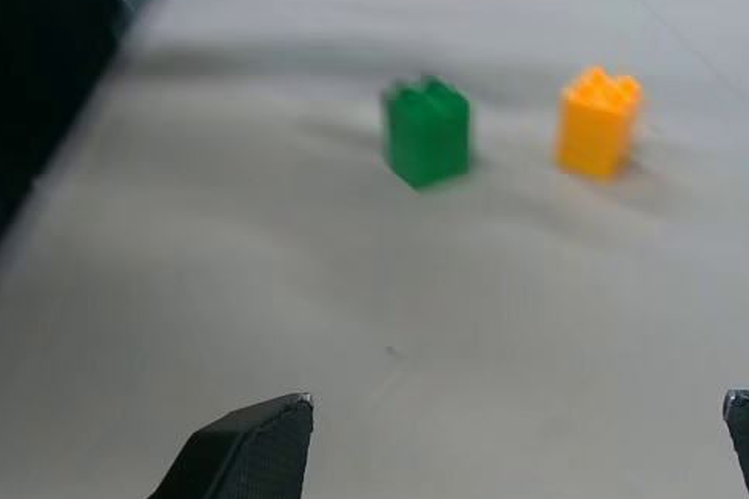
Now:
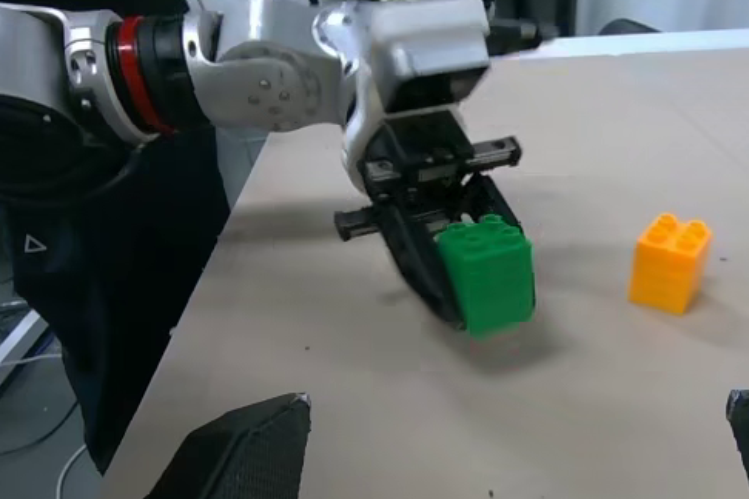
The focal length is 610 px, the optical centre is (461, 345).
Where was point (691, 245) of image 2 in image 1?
[620, 104]
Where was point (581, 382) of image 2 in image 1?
[496, 243]
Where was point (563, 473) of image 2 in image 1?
[470, 331]
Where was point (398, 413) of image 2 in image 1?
[295, 272]
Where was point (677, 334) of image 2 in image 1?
[601, 199]
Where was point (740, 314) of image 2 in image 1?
[668, 182]
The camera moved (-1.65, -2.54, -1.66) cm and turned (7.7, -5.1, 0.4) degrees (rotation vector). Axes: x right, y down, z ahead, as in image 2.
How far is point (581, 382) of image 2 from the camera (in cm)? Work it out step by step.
In image 1: (496, 243)
Lens distortion: small
Without the rotation = (496, 243) rotated by (-7.7, 5.1, -0.4) degrees = (550, 325)
Shift in y = 325 − 382 = -57 px
Pixels from centre = 325 − 345 = -20 px
Depth = (focal length × move down − pixels from centre × move ahead) ÷ shift = (610 × (-2.54) − (-20) × (-1.66)) ÷ (-57) = (-1549.4 − 33.2) ÷ (-57) = -1582.6 ÷ (-57) = 27.8 cm
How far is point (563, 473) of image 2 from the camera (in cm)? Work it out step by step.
In image 1: (470, 331)
Lens distortion: small
Without the rotation = (470, 331) rotated by (-7.7, 5.1, -0.4) degrees = (525, 413)
Shift in y = 413 − 473 = -60 px
Pixels from centre = 413 − 345 = 68 px
Depth = (focal length × move down − pixels from centre × move ahead) ÷ shift = (610 × (-2.54) − 68 × (-1.66)) ÷ (-60) = (-1549.4 − (-112.88)) ÷ (-60) = -1436.52 ÷ (-60) = 23.9 cm
